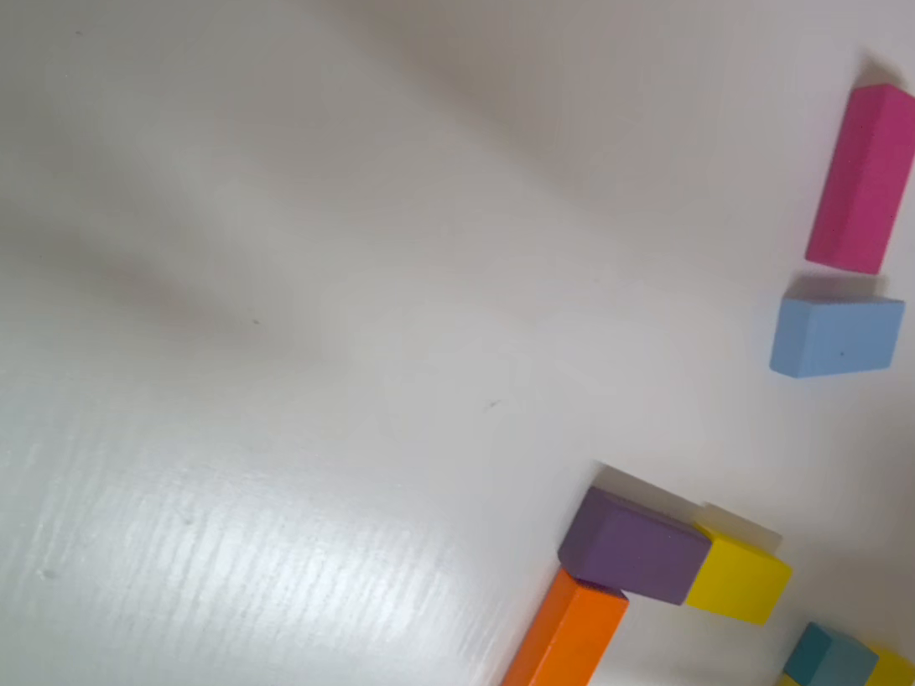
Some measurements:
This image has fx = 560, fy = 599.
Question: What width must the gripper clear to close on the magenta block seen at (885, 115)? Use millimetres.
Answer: approx. 30mm

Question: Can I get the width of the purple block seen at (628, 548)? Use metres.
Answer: approx. 0.030m

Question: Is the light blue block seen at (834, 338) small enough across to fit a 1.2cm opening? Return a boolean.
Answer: false

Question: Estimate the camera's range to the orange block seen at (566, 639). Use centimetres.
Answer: approx. 20.8cm

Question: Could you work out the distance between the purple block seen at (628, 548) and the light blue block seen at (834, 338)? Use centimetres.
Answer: approx. 11.5cm

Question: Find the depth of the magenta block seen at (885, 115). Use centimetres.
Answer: approx. 20.2cm

